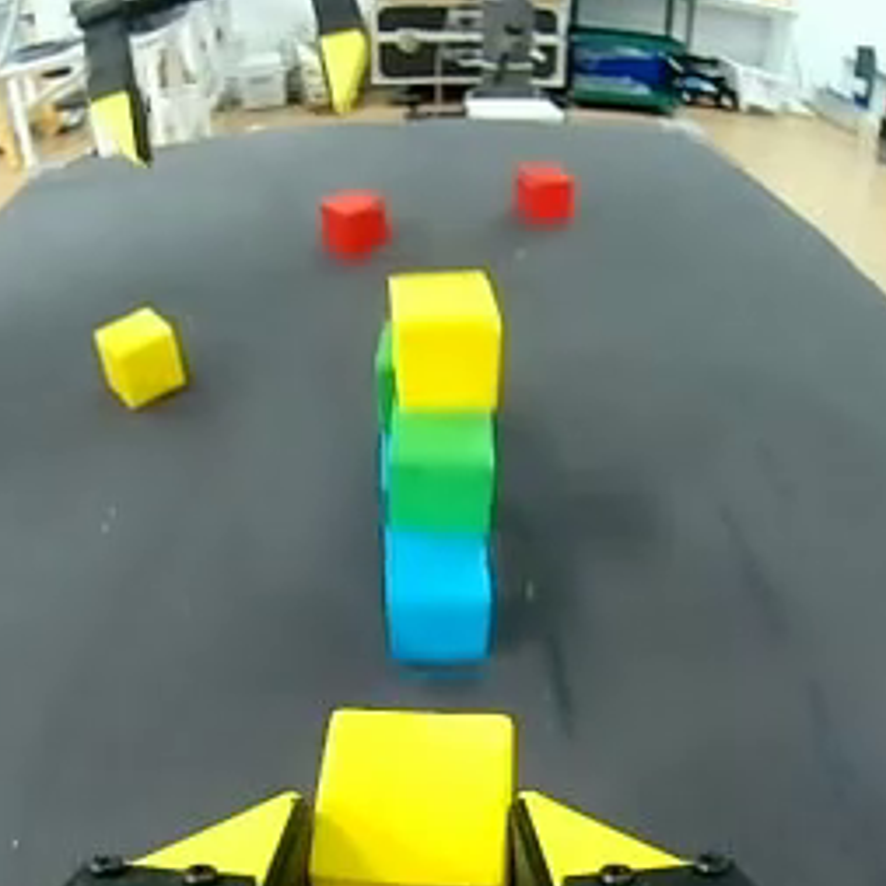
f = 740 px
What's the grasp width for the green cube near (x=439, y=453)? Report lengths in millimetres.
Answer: 31 millimetres wide.
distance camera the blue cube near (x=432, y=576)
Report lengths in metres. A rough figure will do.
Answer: 0.22 metres, roughly.
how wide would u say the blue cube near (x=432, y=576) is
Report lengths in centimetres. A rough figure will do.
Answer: I'd estimate 3 centimetres.
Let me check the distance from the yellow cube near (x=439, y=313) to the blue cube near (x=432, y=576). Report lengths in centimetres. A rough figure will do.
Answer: Roughly 8 centimetres.
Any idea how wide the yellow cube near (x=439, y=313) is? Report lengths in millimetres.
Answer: I'd say 30 millimetres.
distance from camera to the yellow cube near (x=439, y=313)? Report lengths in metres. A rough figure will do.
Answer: About 0.21 metres from the camera.
